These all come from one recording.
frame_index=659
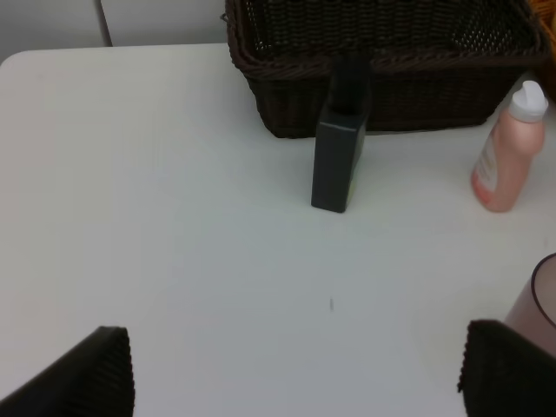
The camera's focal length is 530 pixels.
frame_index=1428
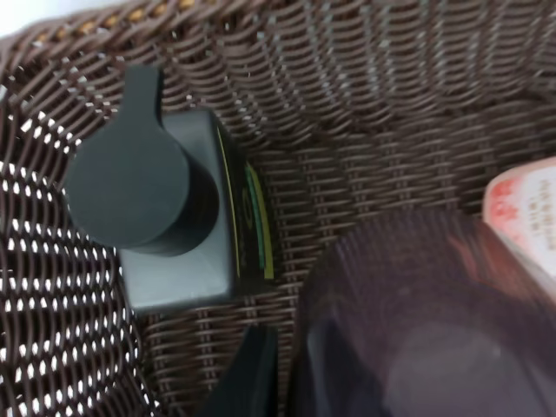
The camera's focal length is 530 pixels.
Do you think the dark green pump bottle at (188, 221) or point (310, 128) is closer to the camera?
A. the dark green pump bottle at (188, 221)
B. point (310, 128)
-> A
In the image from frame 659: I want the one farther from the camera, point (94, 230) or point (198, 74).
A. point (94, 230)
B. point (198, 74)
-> B
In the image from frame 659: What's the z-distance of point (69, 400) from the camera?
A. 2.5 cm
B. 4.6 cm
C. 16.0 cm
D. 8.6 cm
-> D
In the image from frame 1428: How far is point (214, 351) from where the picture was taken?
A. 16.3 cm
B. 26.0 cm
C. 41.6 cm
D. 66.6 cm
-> B
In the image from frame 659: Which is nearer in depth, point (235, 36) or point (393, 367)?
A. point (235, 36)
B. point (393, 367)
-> B
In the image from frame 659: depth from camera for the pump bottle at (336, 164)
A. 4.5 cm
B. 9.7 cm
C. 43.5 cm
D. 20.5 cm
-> C
